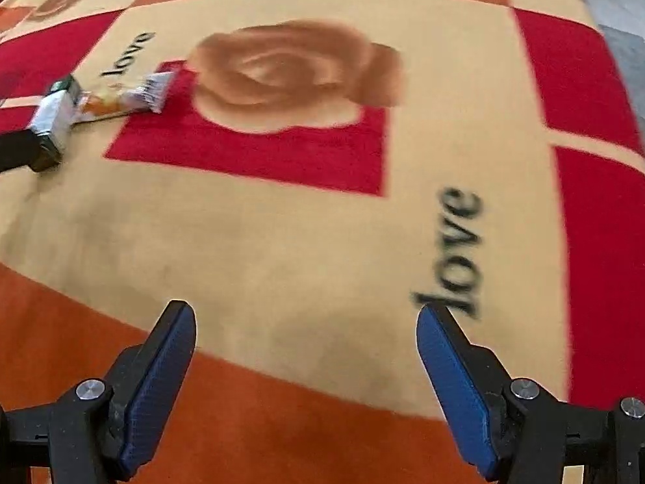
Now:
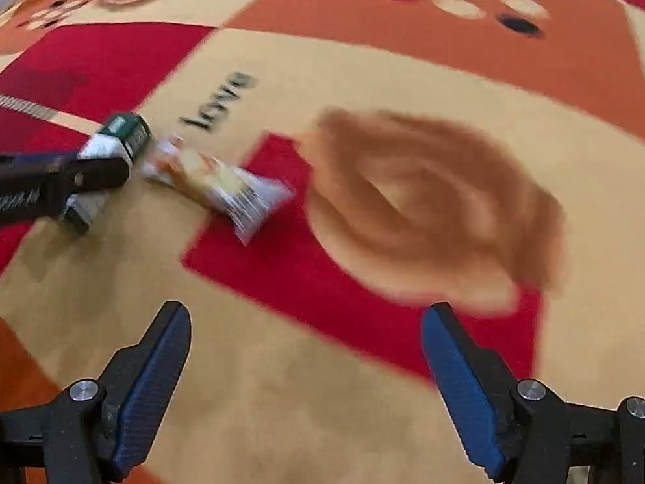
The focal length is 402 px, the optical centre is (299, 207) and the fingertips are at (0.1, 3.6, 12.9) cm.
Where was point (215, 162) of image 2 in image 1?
[127, 91]
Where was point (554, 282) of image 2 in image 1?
[397, 101]
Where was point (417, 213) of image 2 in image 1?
[276, 80]
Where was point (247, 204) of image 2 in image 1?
[150, 109]
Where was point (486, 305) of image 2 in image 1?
[336, 122]
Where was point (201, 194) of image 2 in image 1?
[117, 113]
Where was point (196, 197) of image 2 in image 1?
[114, 116]
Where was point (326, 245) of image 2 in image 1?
[208, 116]
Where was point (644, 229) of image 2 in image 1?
[488, 56]
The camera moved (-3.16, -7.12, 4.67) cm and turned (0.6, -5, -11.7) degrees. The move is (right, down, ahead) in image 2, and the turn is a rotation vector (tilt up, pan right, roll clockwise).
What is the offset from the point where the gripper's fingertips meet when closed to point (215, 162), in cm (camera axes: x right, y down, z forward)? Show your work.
In image 1: (127, 91)
Lens distortion: too large to triangulate
Depth ~ 18.3 cm
Right of the camera = (x - centre x) * depth / focal length = (215 - 299) * 18.3 / 402 = -3.8 cm
Down from the camera = (y - centre y) * depth / focal length = (162 - 207) * 18.3 / 402 = -2.0 cm
Offset = (right, down, depth) - fingertips = (-3.8, -2.0, 18.3) - (0.1, 3.6, 12.9) = (-3.9, -5.6, 5.4) cm
Between the fingers? no
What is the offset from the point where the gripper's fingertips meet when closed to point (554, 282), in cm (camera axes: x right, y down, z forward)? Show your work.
In image 1: (397, 101)
Lens distortion: too large to triangulate
Depth ~ 14.3 cm
Right of the camera ~ 10.7 cm
Down from the camera ~ 3.2 cm
Offset = (right, down, depth) - fingertips = (10.7, 3.2, 14.3) - (0.1, 3.6, 12.9) = (10.6, -0.4, 1.4) cm
Between the fingers? no
